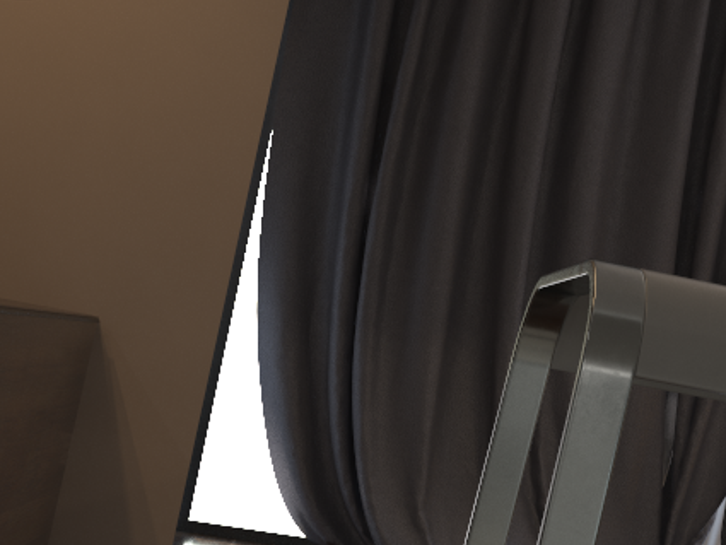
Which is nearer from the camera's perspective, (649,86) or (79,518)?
(79,518)

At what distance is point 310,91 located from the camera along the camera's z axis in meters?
5.31

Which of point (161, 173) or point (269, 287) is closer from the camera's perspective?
point (161, 173)

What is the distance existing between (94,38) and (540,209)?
2145 mm

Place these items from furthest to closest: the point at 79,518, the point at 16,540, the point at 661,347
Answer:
the point at 79,518 > the point at 16,540 > the point at 661,347

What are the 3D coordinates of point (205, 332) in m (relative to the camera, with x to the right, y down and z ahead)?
(-0.35, 0.14, 3.60)

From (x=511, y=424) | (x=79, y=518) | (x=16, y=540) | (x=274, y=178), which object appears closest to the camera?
(x=511, y=424)

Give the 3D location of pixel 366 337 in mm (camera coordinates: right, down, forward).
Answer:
(17, 217, 5136)

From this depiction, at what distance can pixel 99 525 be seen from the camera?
11.7ft

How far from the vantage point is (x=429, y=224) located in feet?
17.0

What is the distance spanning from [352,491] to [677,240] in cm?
146

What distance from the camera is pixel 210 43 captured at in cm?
363

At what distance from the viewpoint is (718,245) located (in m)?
5.42

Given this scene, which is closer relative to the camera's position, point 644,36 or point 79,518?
point 79,518

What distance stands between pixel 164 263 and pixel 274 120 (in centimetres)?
172

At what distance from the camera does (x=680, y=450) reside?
5388 millimetres

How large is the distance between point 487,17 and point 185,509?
6.54 ft

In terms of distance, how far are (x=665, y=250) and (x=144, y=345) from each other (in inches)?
92.6

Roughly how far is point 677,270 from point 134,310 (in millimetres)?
2539

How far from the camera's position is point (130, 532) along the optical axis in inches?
141

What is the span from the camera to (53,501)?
11.6 feet

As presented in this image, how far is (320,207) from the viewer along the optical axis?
5341mm

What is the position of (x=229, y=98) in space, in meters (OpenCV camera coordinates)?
(-0.30, -0.41, 3.63)
